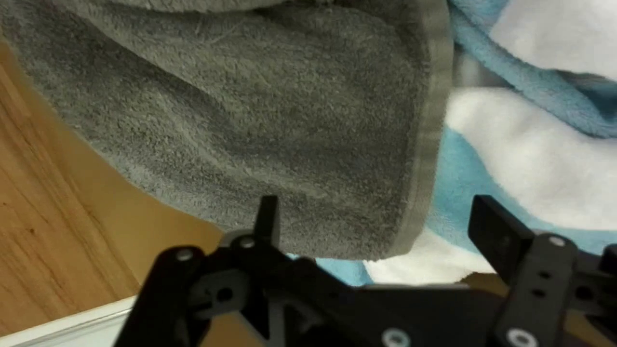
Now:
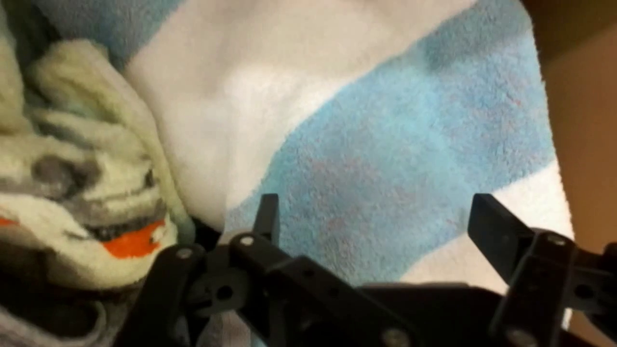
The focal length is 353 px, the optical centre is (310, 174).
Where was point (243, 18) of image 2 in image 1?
out of view
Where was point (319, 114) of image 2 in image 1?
out of view
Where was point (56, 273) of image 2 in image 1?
out of view
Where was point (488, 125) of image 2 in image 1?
out of view
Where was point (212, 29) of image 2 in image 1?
out of view
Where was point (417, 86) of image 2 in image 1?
out of view
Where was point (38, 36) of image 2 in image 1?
out of view
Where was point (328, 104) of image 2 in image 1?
out of view
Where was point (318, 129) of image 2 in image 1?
out of view
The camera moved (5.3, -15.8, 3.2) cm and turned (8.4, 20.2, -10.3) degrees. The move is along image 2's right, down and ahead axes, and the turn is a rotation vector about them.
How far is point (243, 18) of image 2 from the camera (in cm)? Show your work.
Same point in image 1: out of view, so can't triangulate
Depth by eye ≈ 16.7 cm
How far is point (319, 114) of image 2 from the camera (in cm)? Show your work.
Same point in image 1: out of view, so can't triangulate
Depth by eye ≈ 17.9 cm
